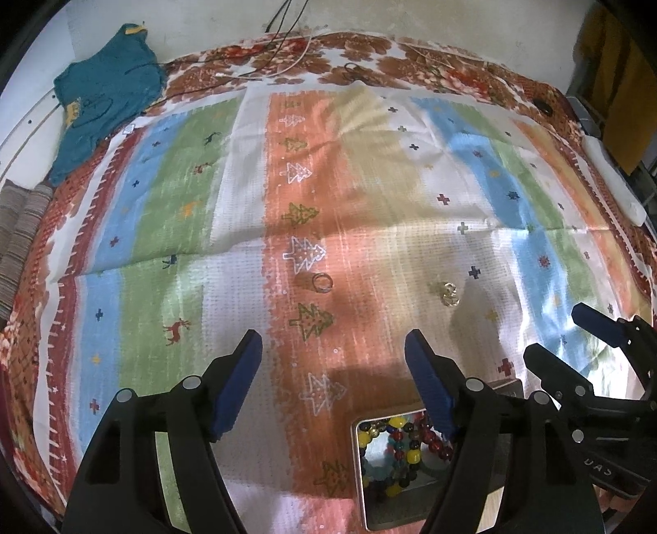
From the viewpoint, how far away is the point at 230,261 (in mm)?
242

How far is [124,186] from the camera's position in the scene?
0.997 ft

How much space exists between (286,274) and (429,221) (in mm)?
172

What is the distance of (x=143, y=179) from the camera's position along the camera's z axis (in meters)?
0.31

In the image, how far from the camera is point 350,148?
34.5cm

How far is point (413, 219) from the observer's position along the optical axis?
27.6cm

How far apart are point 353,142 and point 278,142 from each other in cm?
11.5

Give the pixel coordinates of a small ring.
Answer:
(322, 282)

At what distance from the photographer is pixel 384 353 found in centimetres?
22.4

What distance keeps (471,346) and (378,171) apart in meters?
0.25

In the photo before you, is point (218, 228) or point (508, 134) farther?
point (508, 134)

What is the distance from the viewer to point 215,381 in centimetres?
7.9

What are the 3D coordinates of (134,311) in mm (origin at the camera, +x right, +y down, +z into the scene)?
(-221, 46, 215)

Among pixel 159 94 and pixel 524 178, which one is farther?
pixel 159 94

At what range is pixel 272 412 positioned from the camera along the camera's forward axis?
0.606 ft

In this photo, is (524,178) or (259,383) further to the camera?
(524,178)

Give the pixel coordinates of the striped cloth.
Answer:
[230, 255]

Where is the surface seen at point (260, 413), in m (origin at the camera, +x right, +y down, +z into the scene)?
(-0.061, 0.120, 0.183)

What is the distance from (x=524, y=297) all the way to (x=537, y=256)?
8.1cm
